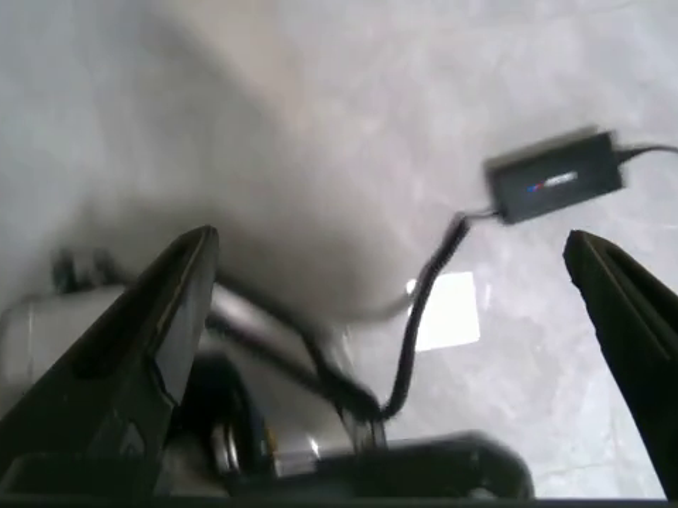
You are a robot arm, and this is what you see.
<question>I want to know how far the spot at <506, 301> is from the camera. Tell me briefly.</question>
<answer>Depth: 0.779 m.</answer>
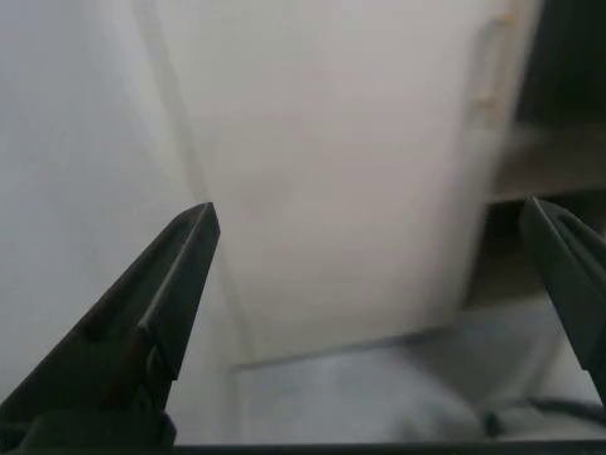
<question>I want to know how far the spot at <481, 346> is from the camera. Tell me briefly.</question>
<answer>Depth: 0.826 m.</answer>
